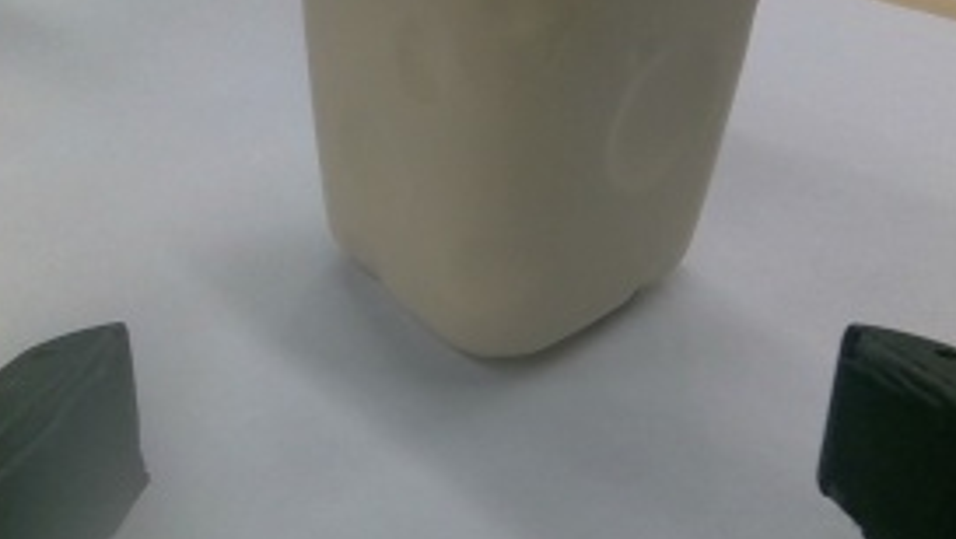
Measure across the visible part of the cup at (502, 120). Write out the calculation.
Real span ≈ 9.3 cm
Edge pixels: (316, 120), (726, 120)
Span in pixels = 726 - 316 = 410 px
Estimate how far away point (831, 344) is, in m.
0.19
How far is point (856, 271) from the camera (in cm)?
21.0
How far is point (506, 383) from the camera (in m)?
0.18
